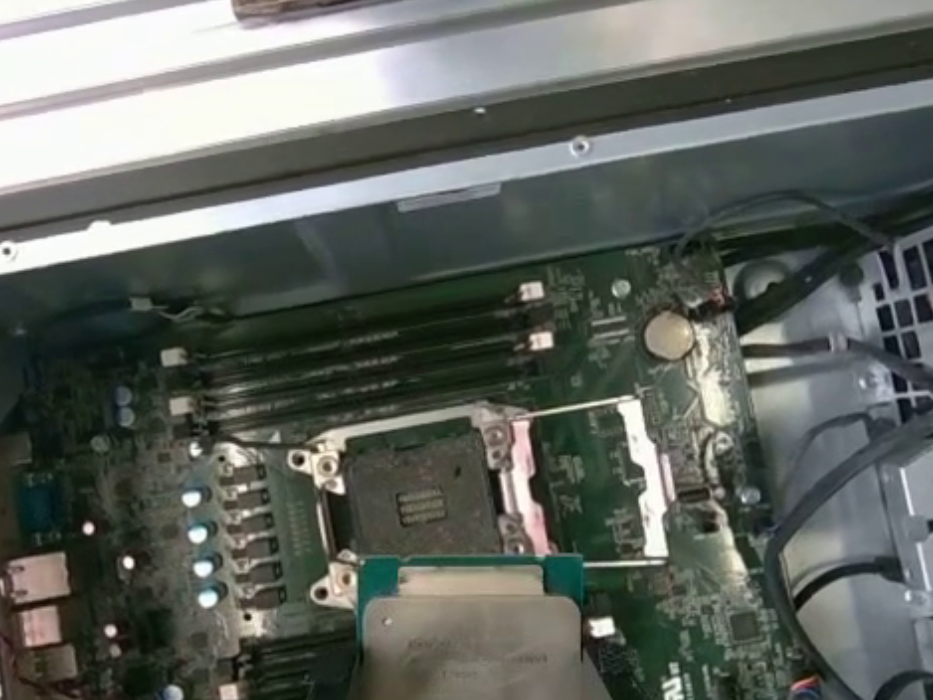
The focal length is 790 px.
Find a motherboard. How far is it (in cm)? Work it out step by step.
Position in the image: (205, 474)
Endpoints: (12, 607), (764, 494)
Apparent size = sqrt((764 - 12)**2 + (607 - 494)**2) = 760 px
Real size ~ 30.0 cm
Distance = focal length * real size / apparent size = 790 * 30.0 / 760 = 31.2 cm
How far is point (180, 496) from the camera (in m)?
0.328
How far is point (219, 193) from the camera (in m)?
0.186
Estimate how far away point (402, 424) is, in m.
0.328
